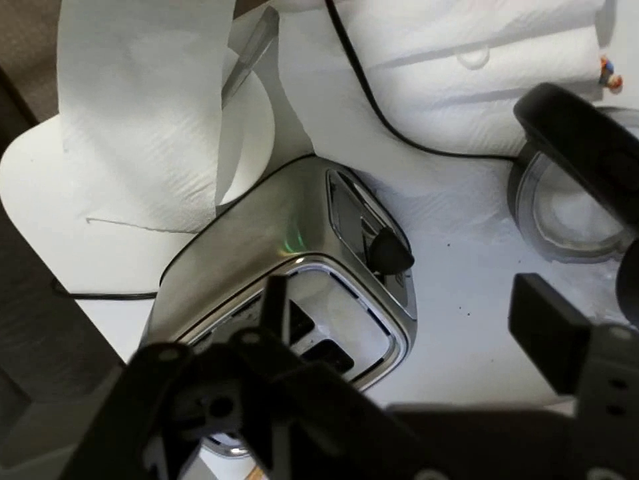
Could you estimate how far the spot at (43, 206) is from the camera? Roughly is fine. Say it as you would aloud.
=> Fifty-three centimetres
Depth comparison between the spot at (259, 241) and the spot at (24, 69): which is farther?
=> The spot at (24, 69)
Estimate the distance from the camera to the spot at (209, 435). Roughly is fine. Say it as you would aloud.
=> Twelve centimetres
Say the depth of the spot at (70, 61). Roughly is fine. Say it as you would aloud.
=> Forty-five centimetres
What depth would a depth sensor at the camera report for the spot at (575, 98)? Roughly is fine. Say it as you would aloud.
=> Thirty-five centimetres
